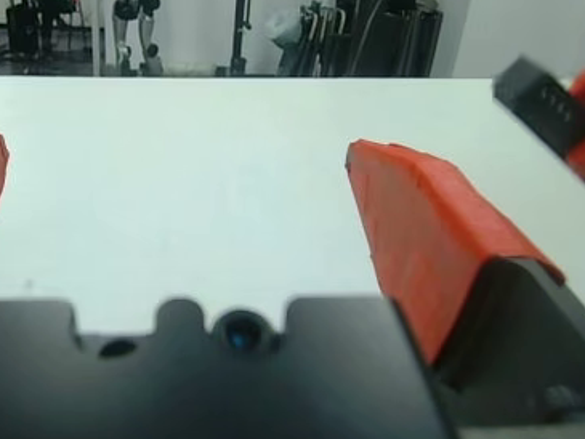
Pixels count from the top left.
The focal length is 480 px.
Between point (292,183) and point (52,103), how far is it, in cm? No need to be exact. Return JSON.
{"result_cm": 36}
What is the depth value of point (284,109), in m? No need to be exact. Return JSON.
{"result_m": 0.63}
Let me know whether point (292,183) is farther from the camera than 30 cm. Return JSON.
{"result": true}
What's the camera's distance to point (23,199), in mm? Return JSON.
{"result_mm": 314}
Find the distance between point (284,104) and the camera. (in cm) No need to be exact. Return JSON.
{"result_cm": 65}
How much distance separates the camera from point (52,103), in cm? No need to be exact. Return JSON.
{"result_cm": 56}
